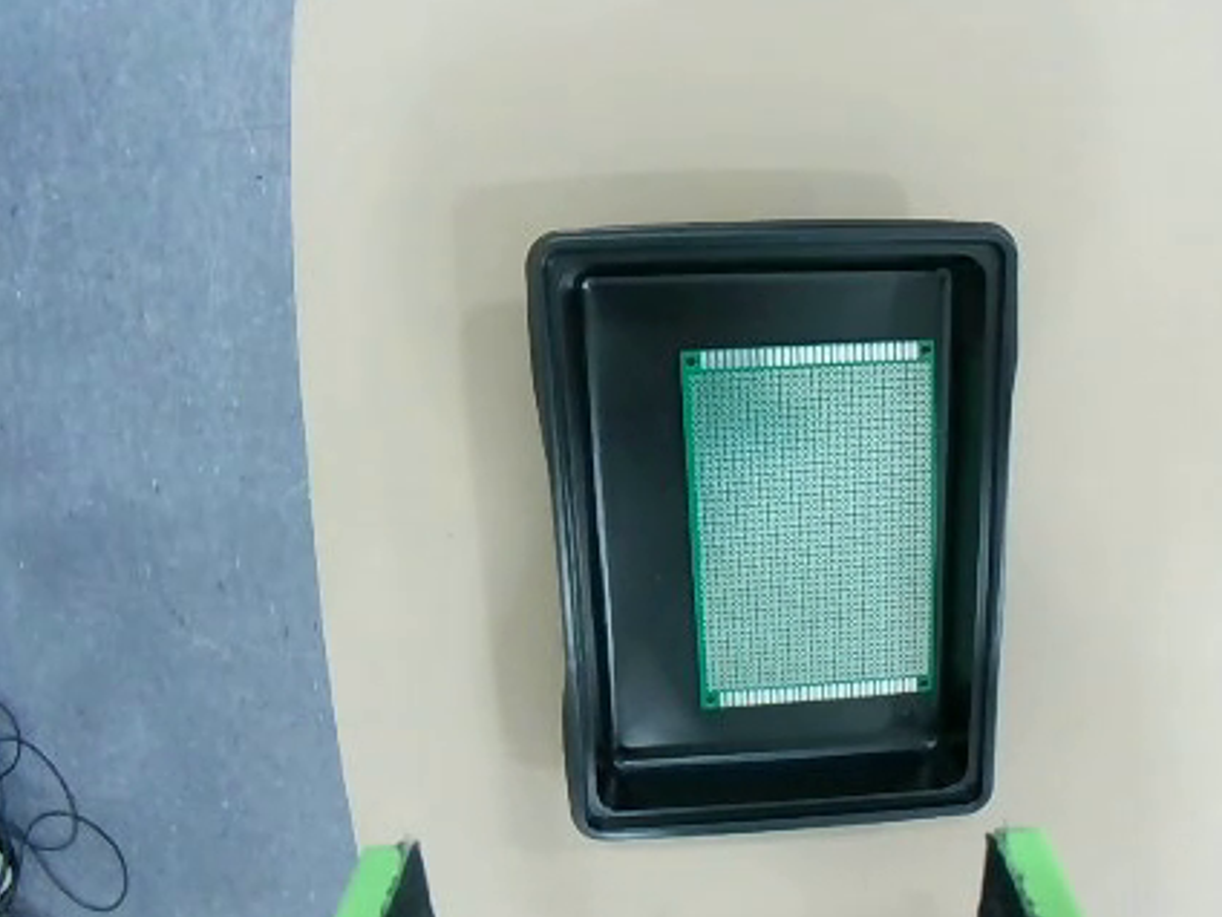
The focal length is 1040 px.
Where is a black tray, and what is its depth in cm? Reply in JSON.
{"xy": [566, 526], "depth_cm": 29.3}
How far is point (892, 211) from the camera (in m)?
0.306
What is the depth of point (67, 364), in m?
1.122
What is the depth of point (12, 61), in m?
1.002
